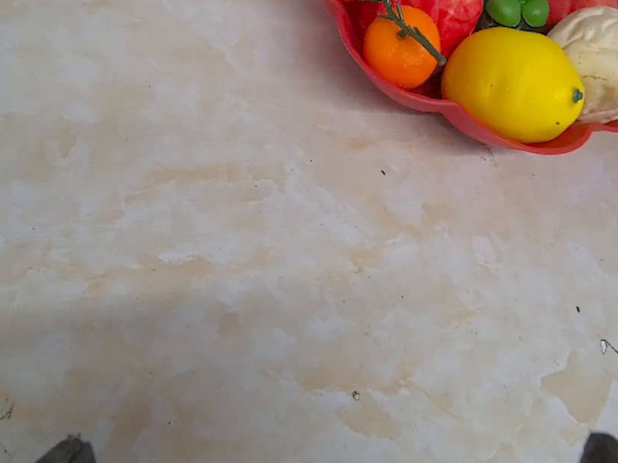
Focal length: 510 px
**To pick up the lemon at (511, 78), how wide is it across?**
7.2 centimetres

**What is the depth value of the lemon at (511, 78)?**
26.8 centimetres

